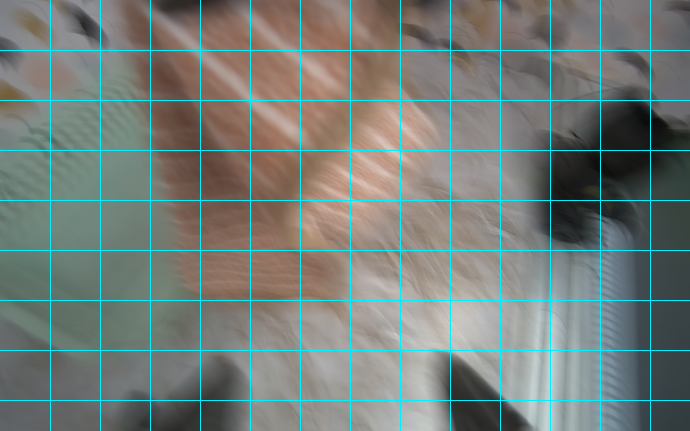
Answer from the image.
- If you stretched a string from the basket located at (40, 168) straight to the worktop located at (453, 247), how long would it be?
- 54.6 centimetres
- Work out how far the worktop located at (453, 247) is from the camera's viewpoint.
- 37.0 centimetres
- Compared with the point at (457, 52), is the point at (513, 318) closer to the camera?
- Yes
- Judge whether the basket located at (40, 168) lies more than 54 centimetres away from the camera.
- No
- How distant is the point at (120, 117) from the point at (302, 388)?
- 43.1 centimetres
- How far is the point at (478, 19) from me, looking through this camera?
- 52.0 centimetres
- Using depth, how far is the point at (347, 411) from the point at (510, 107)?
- 56.4 centimetres
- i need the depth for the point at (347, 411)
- 27.3 centimetres
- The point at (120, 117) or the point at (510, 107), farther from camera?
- The point at (510, 107)
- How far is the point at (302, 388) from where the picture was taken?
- 27.8 centimetres
